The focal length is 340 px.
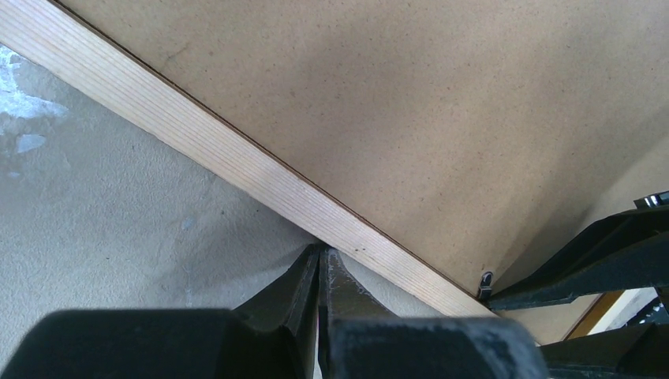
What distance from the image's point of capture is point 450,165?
15.0 cm

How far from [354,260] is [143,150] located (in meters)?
0.092

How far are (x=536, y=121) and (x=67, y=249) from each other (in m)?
0.198

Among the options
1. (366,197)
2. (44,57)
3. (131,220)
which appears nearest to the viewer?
(44,57)

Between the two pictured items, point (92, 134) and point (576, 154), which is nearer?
point (92, 134)

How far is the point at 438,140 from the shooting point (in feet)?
0.473

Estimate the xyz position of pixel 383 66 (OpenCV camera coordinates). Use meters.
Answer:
(0.016, -0.047, 0.127)

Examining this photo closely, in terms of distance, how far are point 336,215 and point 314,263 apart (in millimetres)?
25

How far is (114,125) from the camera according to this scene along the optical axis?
10.9 centimetres

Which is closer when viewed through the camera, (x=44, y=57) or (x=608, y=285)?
(x=44, y=57)

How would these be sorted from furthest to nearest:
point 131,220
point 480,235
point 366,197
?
point 480,235, point 366,197, point 131,220

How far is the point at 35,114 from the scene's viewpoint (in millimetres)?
101

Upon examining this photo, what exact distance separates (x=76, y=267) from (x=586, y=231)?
221 mm

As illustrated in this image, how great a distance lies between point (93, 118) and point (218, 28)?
49 millimetres

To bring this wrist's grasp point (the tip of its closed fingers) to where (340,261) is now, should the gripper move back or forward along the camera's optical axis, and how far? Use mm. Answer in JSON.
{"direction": "back", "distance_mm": 31}

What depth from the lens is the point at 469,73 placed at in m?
0.139

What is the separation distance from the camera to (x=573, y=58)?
154 mm

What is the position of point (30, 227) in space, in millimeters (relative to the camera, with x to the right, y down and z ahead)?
(-102, 11, 111)

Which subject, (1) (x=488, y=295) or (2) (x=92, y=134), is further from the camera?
(1) (x=488, y=295)

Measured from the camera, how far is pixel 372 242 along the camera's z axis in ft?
0.470

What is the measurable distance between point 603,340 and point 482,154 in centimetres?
10.8

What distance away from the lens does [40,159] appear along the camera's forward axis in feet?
0.346

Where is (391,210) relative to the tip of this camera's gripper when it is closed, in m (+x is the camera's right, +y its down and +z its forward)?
(0.030, -0.017, 0.000)

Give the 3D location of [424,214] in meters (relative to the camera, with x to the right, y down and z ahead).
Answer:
(0.038, 0.010, 0.154)

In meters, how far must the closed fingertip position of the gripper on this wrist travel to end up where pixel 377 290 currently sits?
0.036

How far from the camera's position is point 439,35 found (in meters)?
0.130

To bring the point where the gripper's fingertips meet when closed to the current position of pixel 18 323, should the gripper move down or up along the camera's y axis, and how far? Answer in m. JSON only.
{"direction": "down", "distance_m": 0.021}
